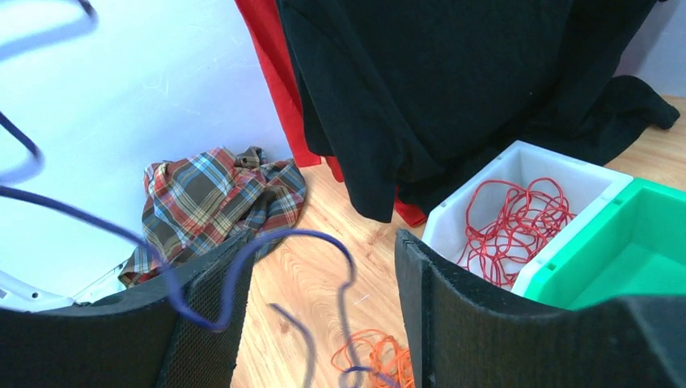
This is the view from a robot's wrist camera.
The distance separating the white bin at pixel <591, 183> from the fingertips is three hundred sixteen millimetres.
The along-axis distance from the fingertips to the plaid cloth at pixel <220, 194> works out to two hundred sixty-six millimetres.
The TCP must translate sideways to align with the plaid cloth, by one hundred eighty-two millimetres left.
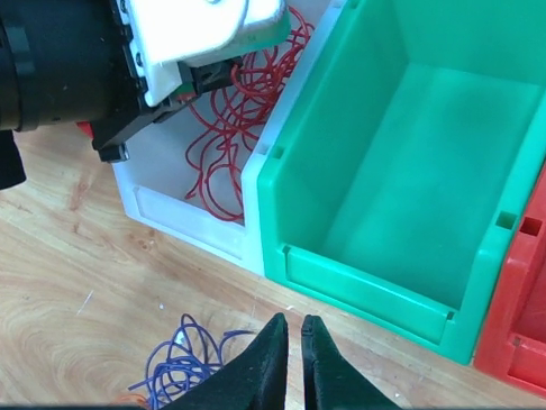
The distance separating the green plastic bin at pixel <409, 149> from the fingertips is one hundred eighty-seven millimetres.
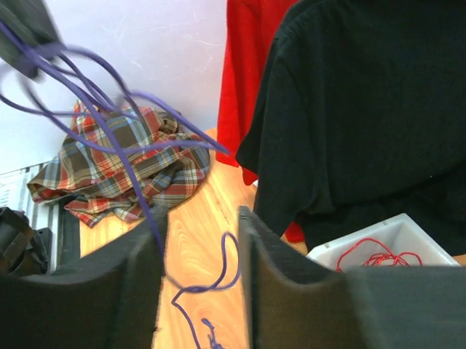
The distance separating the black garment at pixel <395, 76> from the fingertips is two hundred forty-six millimetres.
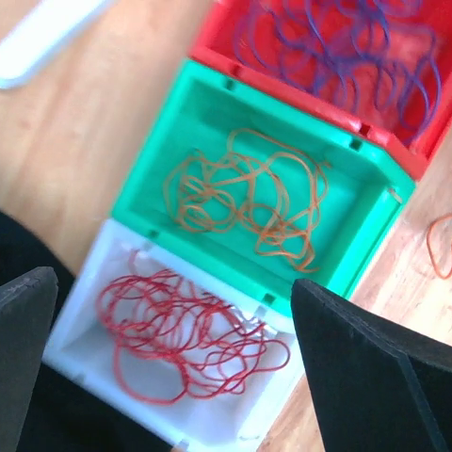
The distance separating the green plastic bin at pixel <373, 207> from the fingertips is one hundred ninety-seven millimetres.
